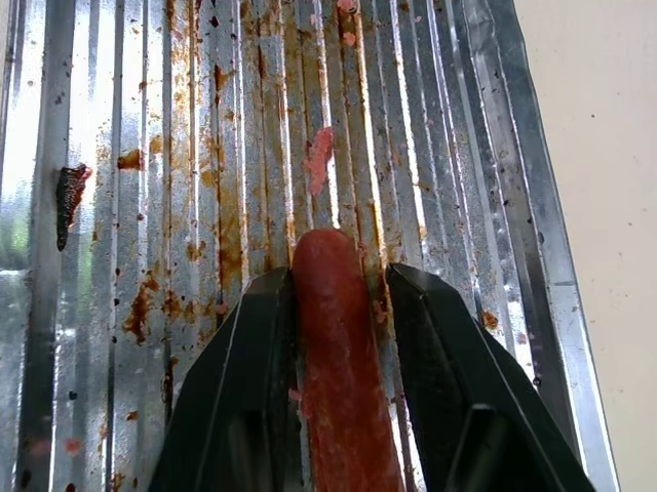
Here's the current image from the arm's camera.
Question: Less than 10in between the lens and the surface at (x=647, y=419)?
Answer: Yes.

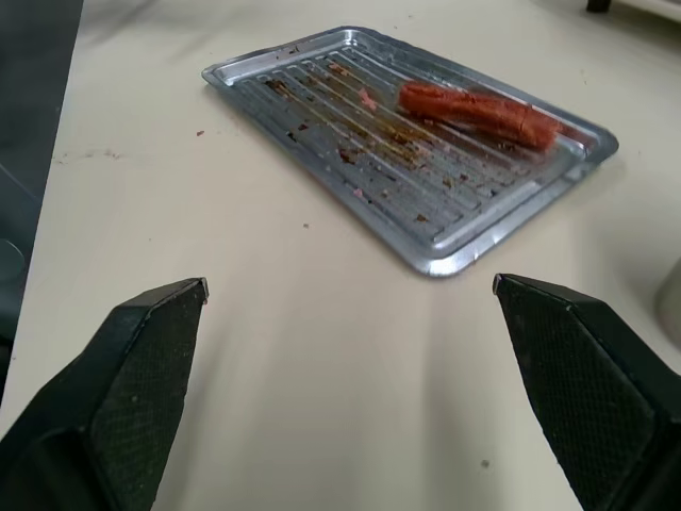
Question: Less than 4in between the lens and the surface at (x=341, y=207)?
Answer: No.

